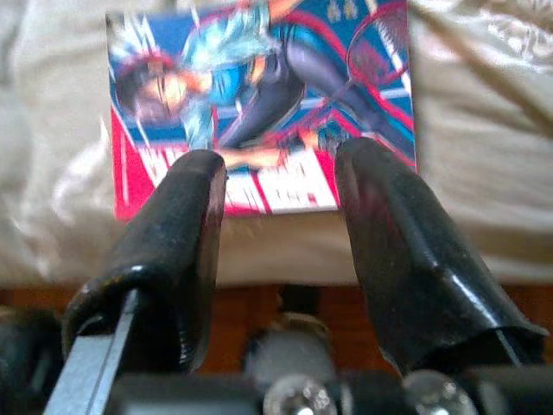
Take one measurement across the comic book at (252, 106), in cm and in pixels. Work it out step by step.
True size: about 21.2 cm
Edges: (112, 114), (410, 99)
Size in pixels = sqrt((410 - 112)^2 + (114 - 99)^2) = 298 px
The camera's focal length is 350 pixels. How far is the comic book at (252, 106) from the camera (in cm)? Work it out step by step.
Distance = focal length * true size / size in pixels = 350 * 21.2 / 298 = 24.9 cm
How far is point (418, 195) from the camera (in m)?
0.066
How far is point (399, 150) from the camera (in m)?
0.229
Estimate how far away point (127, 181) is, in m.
0.254
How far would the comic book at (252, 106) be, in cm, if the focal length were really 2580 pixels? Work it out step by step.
Distance = focal length * true size / size in pixels = 2580 * 21.2 / 298 = 183.5 cm
